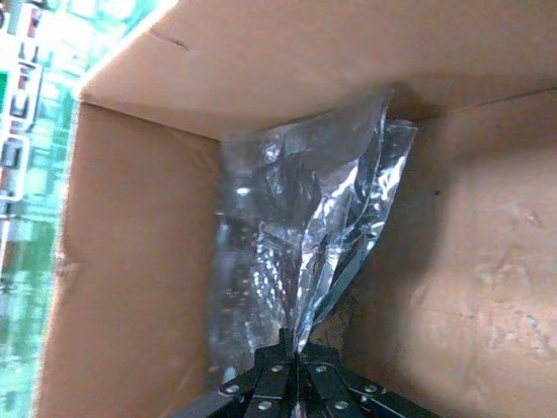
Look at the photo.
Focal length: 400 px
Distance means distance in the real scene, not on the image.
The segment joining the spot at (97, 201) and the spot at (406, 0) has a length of 20.3 centimetres.
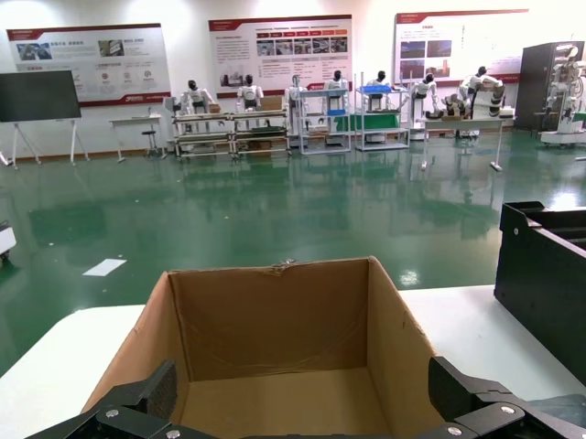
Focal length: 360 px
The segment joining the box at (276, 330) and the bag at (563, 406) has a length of 32.9 centimetres.
